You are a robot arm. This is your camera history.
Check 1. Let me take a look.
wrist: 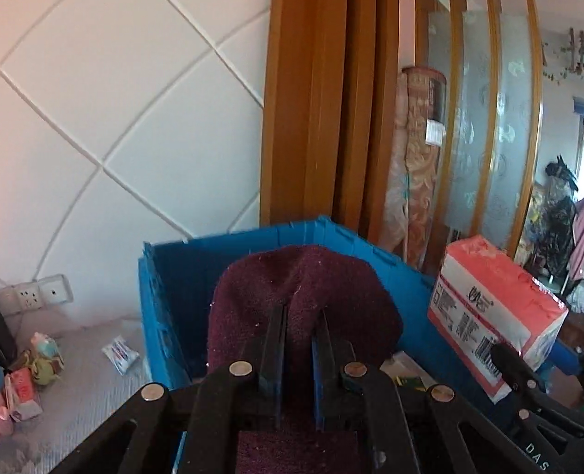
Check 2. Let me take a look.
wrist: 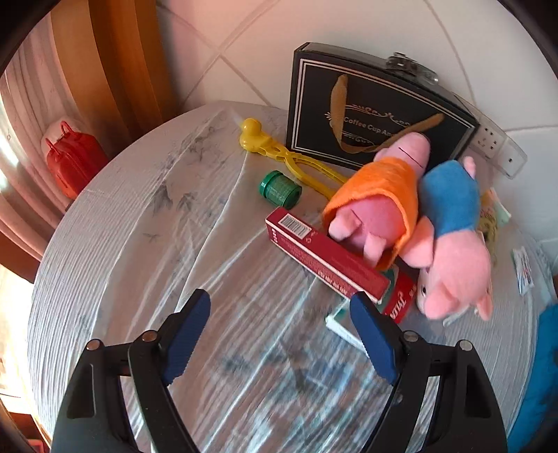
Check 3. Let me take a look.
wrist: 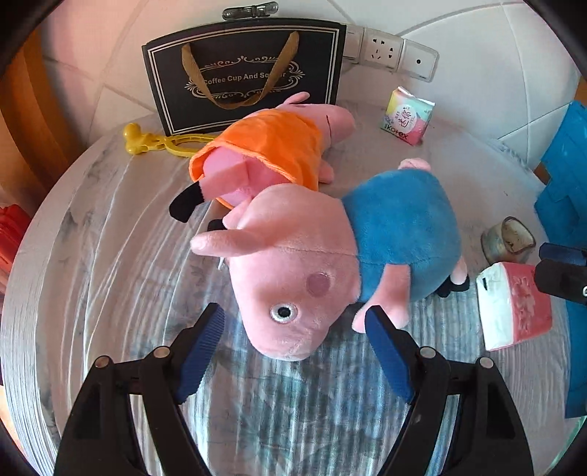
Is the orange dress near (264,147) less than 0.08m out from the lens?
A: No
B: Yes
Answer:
A
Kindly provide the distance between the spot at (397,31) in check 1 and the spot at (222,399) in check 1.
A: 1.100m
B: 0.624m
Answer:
A
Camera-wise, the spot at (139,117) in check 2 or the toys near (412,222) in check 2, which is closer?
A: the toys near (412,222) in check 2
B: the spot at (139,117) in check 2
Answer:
A
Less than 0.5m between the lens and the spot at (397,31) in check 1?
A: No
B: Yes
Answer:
A
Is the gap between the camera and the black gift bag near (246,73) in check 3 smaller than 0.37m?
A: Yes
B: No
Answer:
A
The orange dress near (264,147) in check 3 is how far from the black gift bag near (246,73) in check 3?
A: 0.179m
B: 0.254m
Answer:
A
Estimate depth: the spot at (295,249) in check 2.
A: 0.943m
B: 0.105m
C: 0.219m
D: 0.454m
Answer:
C
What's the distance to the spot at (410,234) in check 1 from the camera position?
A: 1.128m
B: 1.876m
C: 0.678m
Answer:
A
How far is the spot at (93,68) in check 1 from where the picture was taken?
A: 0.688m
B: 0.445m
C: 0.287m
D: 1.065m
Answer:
B
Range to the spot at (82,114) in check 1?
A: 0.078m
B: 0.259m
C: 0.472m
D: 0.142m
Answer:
C
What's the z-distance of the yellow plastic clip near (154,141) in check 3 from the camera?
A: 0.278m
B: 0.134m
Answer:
A
